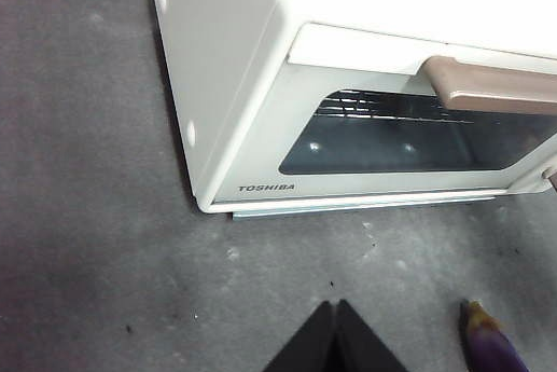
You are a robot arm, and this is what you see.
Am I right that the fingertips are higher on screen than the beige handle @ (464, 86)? No.
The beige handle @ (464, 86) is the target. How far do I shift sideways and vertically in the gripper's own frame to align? Right 2.5 inches, up 1.5 inches.
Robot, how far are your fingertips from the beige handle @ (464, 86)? 6.2 inches.
